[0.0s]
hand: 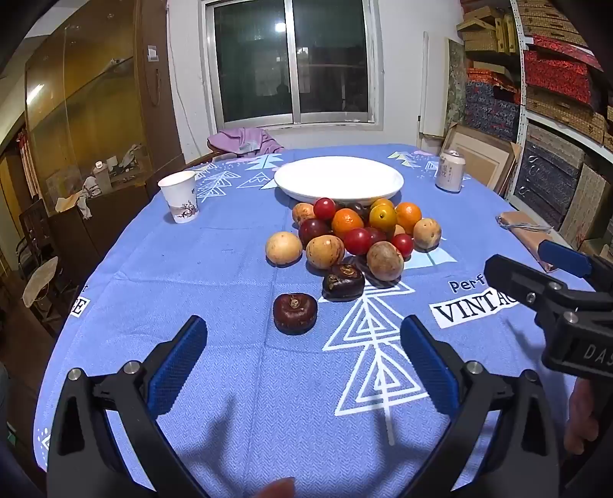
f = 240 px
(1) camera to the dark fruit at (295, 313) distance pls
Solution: ~208 mm.
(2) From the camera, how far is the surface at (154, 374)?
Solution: ~61 mm.
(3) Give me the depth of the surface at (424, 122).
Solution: ~1341 mm.
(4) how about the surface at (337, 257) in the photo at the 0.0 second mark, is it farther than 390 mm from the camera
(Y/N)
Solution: N.
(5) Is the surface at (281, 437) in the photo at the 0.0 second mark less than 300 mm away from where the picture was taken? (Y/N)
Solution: Y.
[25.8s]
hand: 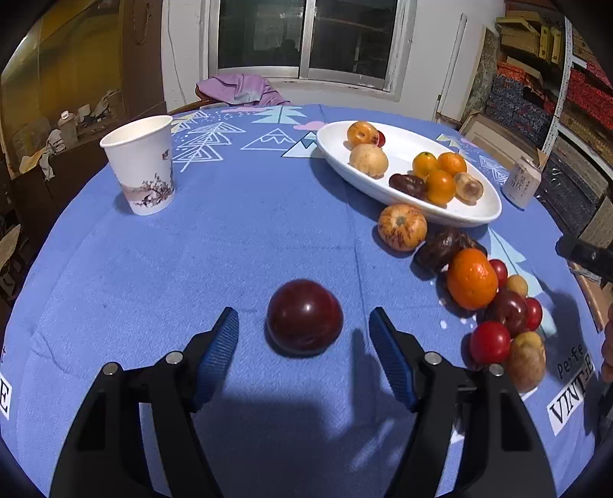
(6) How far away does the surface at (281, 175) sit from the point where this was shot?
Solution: ~254 mm.
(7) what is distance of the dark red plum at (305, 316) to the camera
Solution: ~106 mm.
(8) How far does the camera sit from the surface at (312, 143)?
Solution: ~327 mm.
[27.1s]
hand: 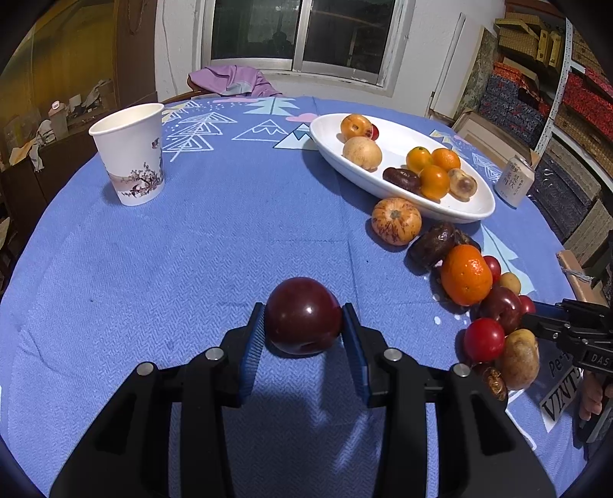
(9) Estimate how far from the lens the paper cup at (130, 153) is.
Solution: ~142 mm.
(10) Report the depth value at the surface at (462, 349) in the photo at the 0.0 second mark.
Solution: ~171 mm.
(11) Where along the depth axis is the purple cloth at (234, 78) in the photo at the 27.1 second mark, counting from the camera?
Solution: ~779 mm.
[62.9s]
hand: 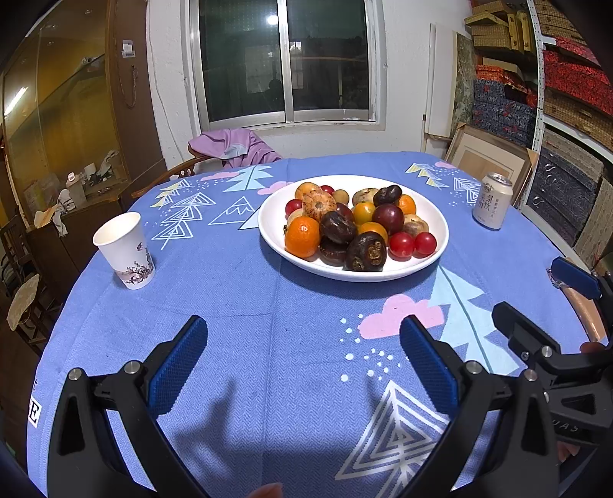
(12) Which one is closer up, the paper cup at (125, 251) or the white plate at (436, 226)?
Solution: The paper cup.
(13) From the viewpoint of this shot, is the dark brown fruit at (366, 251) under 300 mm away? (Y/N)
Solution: Y.
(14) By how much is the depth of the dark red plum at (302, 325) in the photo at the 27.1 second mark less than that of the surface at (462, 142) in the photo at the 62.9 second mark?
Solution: 1039 mm.
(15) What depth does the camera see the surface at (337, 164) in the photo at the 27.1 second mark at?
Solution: ~208 mm.
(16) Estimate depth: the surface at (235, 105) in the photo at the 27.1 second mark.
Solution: ~389 mm.
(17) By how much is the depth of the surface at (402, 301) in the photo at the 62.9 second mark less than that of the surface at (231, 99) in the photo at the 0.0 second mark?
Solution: 1112 mm.
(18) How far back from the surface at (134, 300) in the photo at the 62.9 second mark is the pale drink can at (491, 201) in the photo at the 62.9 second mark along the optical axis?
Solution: ~59 mm.
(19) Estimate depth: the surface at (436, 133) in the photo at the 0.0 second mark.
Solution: ~1378 mm.
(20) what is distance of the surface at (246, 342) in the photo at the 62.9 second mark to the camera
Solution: ~200 mm.
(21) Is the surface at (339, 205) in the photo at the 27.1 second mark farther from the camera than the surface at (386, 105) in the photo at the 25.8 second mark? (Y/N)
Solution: N.
